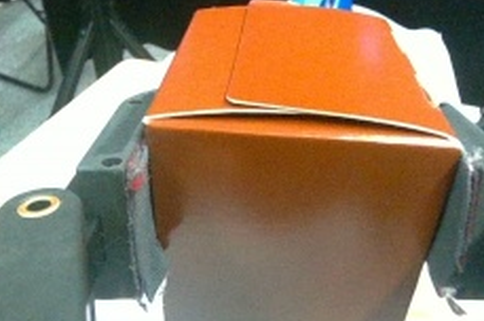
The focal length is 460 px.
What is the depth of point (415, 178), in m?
0.079
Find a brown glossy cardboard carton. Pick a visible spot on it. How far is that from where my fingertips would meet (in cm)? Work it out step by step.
Where the fingertips would meet: at (278, 140), depth ≈ 11.4 cm
Brown glossy cardboard carton: at (305, 146), depth ≈ 7.7 cm
Forward = object depth - fingertip depth = 7.7 - 11.4 = -3.7 cm
Right of the fingertips ≈ 0.2 cm
Down from the fingertips ≈ -0.1 cm
Total distance = √(forward² + right² + down²) = √((-3.7)² + 0.2² + (-0.1)²) = 3.7 cm
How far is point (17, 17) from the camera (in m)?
2.308
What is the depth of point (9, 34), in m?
2.157
